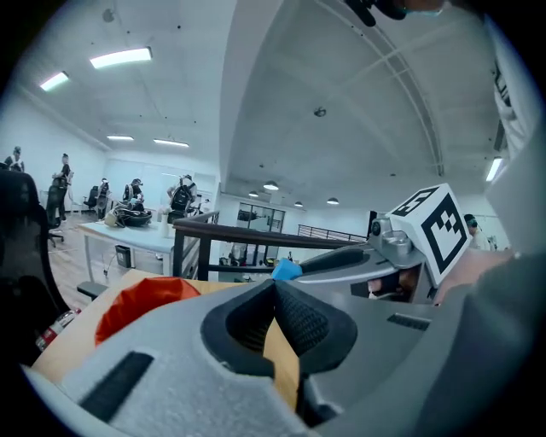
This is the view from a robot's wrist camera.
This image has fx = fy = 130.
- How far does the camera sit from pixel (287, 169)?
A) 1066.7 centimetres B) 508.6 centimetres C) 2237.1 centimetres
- B) 508.6 centimetres
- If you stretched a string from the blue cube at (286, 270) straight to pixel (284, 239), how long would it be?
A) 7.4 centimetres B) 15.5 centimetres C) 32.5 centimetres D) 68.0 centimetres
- D) 68.0 centimetres
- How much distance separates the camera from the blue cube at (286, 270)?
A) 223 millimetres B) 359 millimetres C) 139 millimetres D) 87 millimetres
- C) 139 millimetres
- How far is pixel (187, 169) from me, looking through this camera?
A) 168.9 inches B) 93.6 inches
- A) 168.9 inches
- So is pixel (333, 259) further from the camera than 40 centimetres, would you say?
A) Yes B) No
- B) No
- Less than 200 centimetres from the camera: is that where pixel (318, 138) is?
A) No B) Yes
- A) No
